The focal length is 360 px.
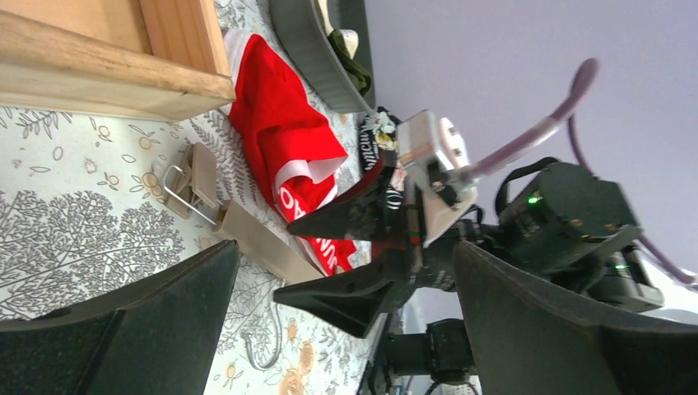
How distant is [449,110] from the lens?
0.749 metres

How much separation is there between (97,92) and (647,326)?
0.699 feet

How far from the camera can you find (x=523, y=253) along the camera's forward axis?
0.240m

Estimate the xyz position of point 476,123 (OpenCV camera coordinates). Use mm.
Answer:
(265, -162, 745)

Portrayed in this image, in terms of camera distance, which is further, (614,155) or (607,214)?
(614,155)

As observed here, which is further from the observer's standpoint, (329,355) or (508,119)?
(508,119)

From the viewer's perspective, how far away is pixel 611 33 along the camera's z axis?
64.4 centimetres

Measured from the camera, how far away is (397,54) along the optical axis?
2.442ft

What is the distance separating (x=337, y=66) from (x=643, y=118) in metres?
0.614

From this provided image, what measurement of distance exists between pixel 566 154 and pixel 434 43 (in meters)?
0.352

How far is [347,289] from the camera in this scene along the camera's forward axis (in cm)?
24.0

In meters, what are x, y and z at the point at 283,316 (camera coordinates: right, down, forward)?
(-0.063, 0.109, 0.331)

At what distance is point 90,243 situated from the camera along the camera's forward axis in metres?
0.181

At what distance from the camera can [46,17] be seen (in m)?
0.178

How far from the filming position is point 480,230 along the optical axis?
0.881 feet

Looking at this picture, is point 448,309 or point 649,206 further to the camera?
point 448,309

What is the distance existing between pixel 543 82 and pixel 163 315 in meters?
0.786

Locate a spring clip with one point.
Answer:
(193,176)
